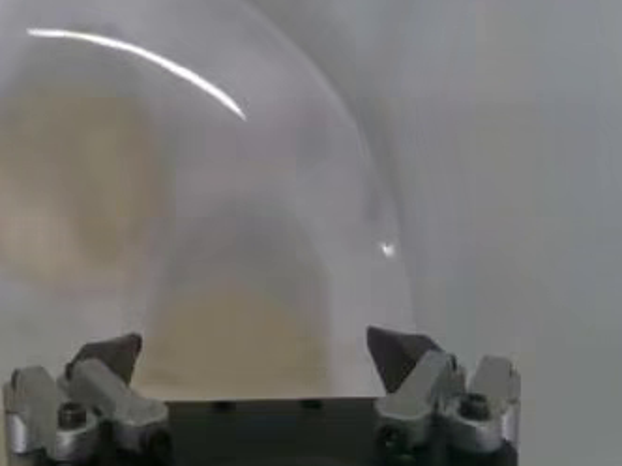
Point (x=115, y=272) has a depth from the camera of 27 centimeters.
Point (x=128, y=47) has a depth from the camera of 27 centimeters.
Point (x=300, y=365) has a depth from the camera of 29 centimeters.
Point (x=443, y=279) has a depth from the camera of 32 centimeters.
